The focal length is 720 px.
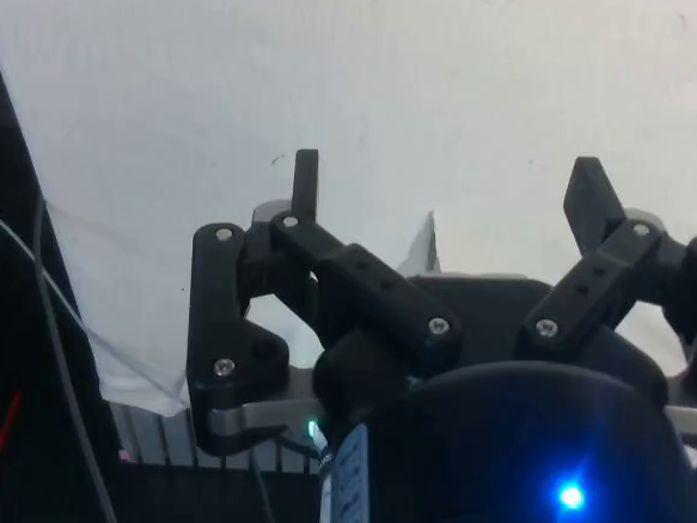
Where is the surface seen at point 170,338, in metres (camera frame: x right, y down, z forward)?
(-0.209, 0.090, 0.852)

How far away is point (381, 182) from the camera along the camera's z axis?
26.47 inches

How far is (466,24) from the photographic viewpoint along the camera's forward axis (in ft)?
1.84

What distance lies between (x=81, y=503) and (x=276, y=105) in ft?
2.32

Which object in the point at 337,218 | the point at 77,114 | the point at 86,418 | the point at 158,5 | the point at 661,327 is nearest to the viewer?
the point at 158,5

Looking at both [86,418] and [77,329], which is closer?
[77,329]

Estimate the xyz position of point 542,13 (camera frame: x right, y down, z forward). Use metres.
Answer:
(0.145, -0.186, 0.551)

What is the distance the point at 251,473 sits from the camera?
3.537 feet

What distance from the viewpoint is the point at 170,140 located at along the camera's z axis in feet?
2.13

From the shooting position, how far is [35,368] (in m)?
1.12

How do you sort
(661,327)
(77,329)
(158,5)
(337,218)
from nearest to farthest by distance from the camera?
(158,5)
(337,218)
(661,327)
(77,329)

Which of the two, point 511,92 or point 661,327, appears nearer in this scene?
point 511,92

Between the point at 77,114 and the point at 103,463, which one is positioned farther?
the point at 103,463

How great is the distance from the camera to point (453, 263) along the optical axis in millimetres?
726

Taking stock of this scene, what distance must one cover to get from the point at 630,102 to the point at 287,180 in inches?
11.90

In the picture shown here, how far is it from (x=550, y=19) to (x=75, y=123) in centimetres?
40.5

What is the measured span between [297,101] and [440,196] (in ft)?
0.54

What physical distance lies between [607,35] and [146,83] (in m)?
0.37

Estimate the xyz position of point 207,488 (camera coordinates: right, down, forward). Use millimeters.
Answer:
(-206, 332, 1064)

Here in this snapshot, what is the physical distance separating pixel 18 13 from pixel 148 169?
165 millimetres

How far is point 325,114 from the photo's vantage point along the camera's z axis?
623 millimetres

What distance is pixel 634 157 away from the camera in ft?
2.10

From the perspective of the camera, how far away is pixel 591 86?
59.2 centimetres
